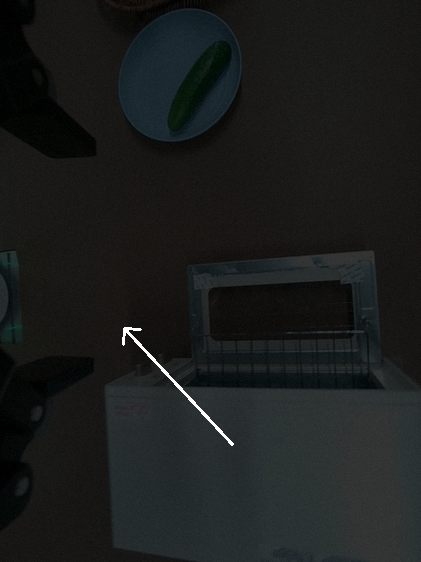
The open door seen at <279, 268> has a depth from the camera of 51.8 cm.
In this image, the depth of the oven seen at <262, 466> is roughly 36.1 cm.
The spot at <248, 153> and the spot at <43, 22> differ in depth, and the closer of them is the spot at <248, 153>.
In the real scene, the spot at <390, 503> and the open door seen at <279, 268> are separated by 31.4 cm, point to point.
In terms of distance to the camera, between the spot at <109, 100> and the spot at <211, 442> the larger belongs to the spot at <109, 100>.
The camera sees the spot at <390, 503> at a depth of 32.8 cm.
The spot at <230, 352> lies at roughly 54.3 cm from the camera.
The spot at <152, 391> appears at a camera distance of 39.6 cm.
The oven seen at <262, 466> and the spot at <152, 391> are 14.6 cm apart.
